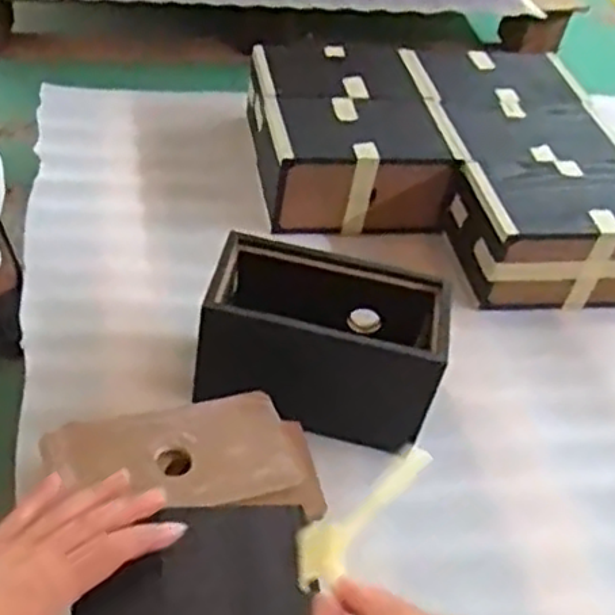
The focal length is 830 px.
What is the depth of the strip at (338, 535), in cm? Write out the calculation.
Edge pixels: (415, 445), (303, 591)
Physical size ~ 8.7 cm
Size in pixels = sqrt((415 - 303)**2 + (591 - 445)**2) = 184 px
Distance = focal length * physical size / size in pixels = 830 * 8.7 / 184 = 39.2 cm
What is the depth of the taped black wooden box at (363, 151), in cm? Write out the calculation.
Edge pixels: (255, 155), (452, 155)
Physical size ~ 26.0 cm
Size in pixels = 452 - 255 = 197 px
Distance = focal length * physical size / size in pixels = 830 * 26.0 / 197 = 109.5 cm
